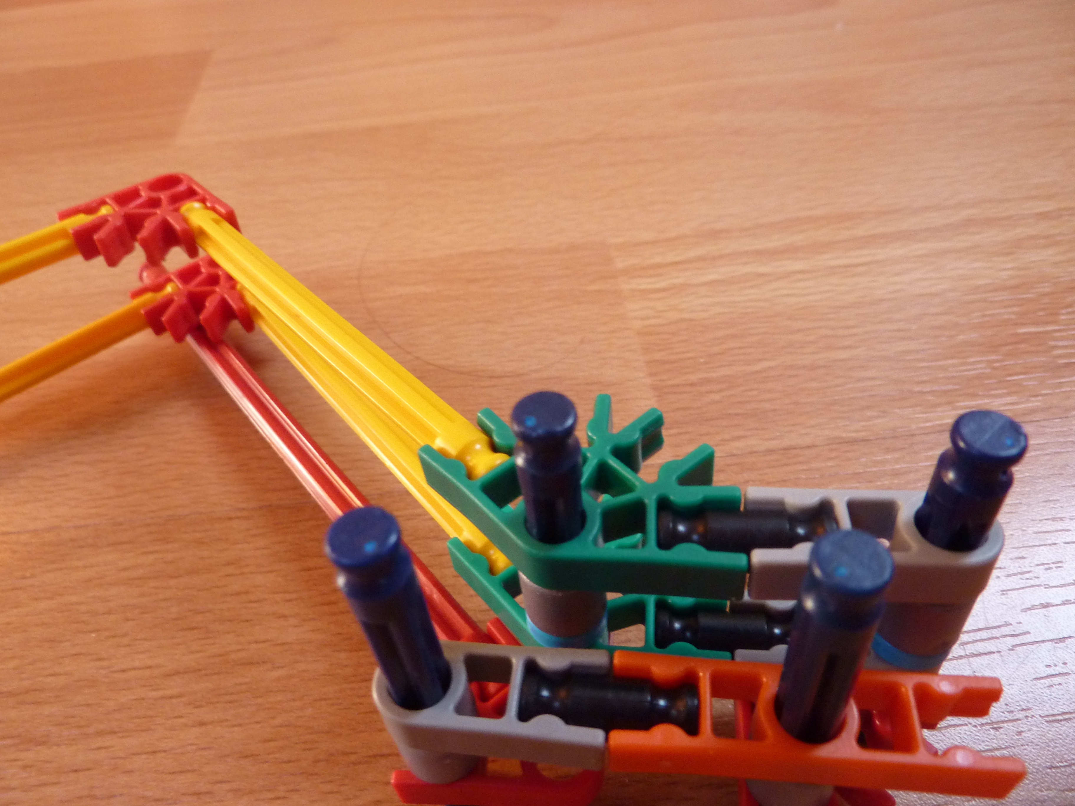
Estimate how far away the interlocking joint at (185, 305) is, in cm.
15.3
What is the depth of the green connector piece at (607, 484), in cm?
8.6
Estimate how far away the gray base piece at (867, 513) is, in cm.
7.8
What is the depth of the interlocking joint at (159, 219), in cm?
13.9
